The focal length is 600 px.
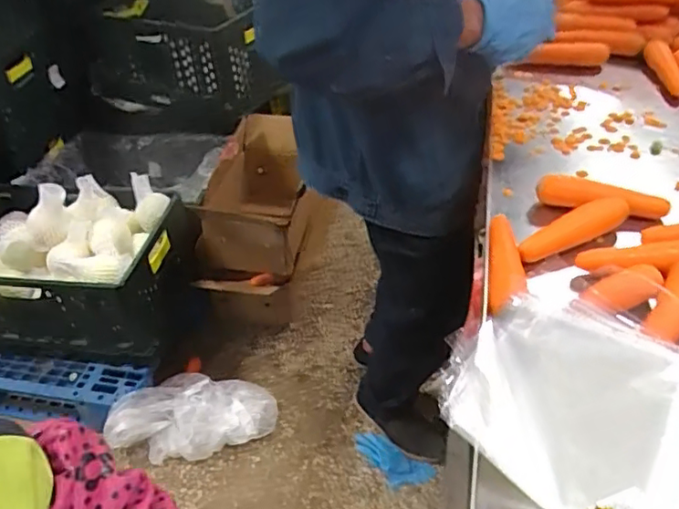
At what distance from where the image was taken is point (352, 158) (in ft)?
3.07

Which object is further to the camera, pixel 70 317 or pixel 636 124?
pixel 70 317

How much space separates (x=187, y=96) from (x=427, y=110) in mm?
1183

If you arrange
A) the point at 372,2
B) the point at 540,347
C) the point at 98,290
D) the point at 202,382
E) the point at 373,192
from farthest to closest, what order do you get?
the point at 202,382 → the point at 98,290 → the point at 373,192 → the point at 372,2 → the point at 540,347

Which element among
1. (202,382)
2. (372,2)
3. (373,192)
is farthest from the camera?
(202,382)

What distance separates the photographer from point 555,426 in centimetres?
54.9

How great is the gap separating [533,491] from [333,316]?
129.0cm

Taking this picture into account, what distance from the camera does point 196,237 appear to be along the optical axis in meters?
1.55

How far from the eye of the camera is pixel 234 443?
1.48 meters

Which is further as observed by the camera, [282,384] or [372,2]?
[282,384]

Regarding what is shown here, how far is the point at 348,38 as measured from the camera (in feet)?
2.27

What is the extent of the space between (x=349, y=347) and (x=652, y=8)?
3.466ft

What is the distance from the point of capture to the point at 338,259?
1.95 m

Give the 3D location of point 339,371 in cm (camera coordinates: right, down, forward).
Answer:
(-0.2, 32.8, 165.8)

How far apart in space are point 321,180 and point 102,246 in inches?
25.91

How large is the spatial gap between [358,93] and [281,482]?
101.3 centimetres

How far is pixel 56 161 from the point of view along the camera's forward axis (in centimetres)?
168.4

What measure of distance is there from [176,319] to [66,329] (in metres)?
0.31

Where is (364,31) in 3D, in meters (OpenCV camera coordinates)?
(0.028, -0.254, 0.693)

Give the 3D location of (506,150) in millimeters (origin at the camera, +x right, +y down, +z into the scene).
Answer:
(256, -159, 939)

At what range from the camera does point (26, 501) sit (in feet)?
0.88

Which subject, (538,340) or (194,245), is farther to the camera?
(194,245)

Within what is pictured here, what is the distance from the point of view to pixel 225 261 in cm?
160.5
